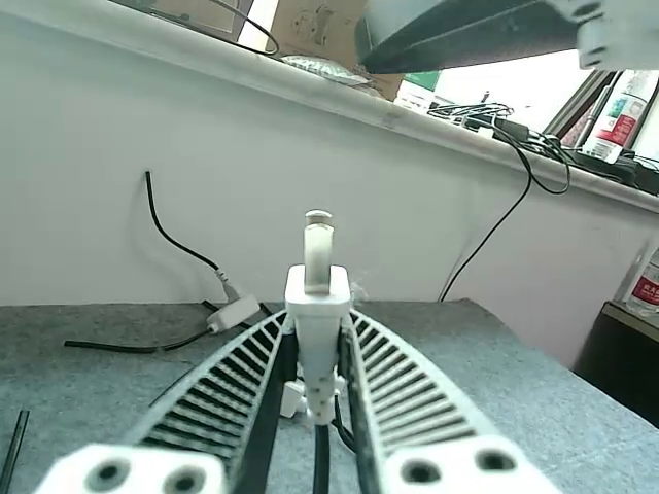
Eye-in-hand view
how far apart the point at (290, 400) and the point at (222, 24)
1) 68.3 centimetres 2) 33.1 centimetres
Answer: 2
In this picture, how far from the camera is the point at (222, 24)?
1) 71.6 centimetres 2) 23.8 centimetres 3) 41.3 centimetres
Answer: 3
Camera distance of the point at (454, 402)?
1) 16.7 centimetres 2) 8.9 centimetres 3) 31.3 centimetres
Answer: 2
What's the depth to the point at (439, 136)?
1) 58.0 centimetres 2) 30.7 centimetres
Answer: 1
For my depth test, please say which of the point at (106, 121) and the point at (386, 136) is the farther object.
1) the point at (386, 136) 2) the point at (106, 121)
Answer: 1
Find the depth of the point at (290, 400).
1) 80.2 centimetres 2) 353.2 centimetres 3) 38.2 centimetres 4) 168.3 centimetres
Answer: 3
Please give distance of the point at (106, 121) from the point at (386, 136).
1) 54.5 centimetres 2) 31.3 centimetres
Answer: 2
